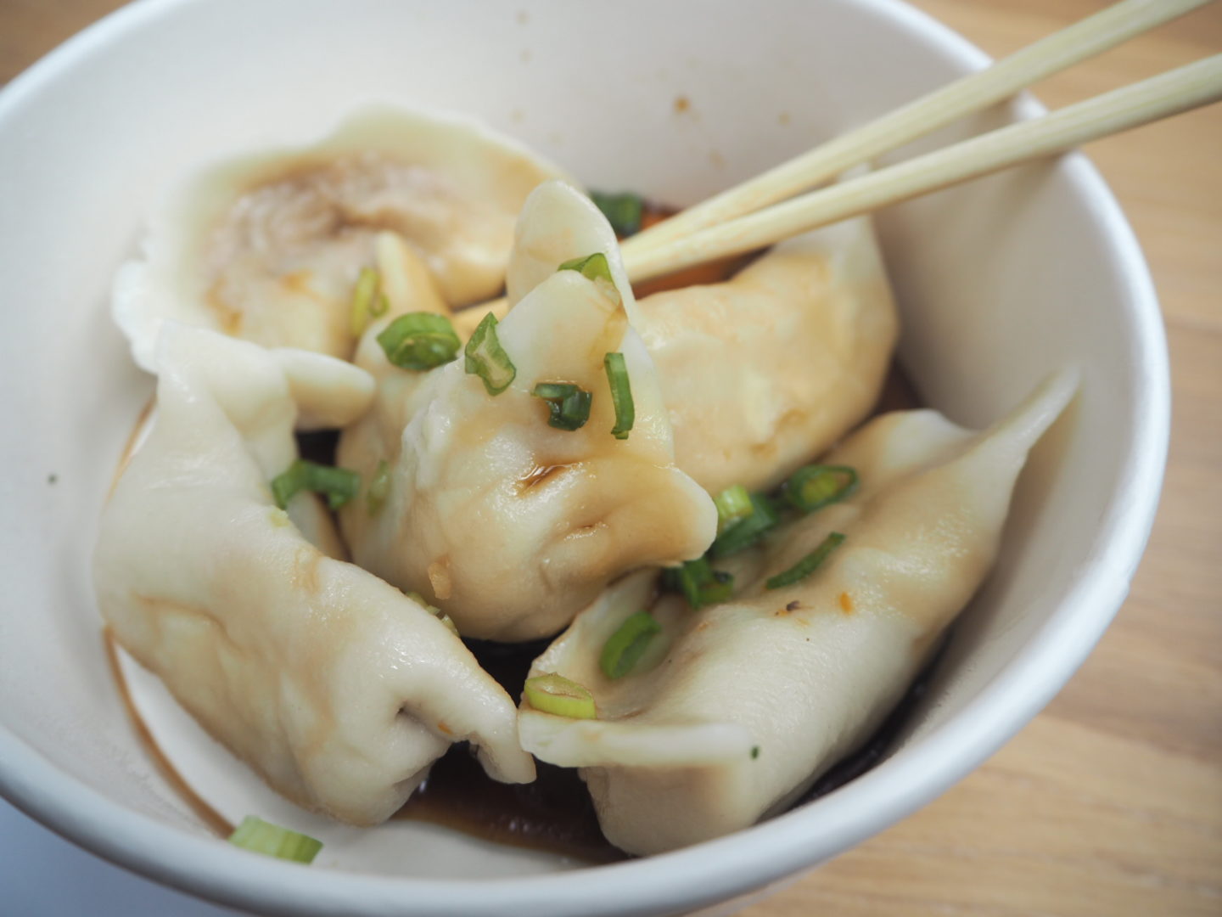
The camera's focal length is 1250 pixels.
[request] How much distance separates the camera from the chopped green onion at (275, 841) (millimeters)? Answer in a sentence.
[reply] The distance from the camera to the chopped green onion at (275, 841) is 135 millimeters.
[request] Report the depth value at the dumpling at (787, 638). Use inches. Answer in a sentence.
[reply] The dumpling at (787, 638) appears at a camera distance of 5.6 inches.
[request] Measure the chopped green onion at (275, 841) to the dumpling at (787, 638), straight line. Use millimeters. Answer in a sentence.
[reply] The estimated distance from the dumpling at (787, 638) to the chopped green onion at (275, 841) is 61 millimeters.
